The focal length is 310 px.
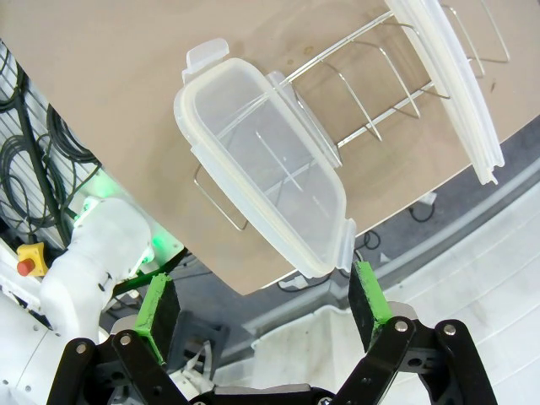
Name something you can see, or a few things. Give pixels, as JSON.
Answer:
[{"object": "clear snap lid", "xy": [266, 161]}, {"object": "wire rack", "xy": [380, 94]}]

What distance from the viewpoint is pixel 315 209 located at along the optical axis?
0.262m

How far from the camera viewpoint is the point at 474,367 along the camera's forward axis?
67mm

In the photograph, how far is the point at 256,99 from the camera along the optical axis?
0.844 feet

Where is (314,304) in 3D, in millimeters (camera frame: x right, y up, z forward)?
(242, -526, 1634)

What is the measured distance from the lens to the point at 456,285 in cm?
119.5

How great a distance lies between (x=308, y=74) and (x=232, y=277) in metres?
0.293

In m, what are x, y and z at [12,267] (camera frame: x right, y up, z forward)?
(-0.739, -0.166, 0.641)

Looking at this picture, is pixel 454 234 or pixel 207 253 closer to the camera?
pixel 207 253

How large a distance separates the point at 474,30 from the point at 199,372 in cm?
178.5

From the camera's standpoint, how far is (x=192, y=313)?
5.931ft

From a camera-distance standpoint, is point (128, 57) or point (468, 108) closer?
point (468, 108)

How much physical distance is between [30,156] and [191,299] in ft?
4.636

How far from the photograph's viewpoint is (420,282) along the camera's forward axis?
4.477 ft

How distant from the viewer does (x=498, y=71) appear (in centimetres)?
26.3

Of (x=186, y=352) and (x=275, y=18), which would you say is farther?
(x=186, y=352)

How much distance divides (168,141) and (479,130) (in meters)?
0.312

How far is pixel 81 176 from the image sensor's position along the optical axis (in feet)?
1.751
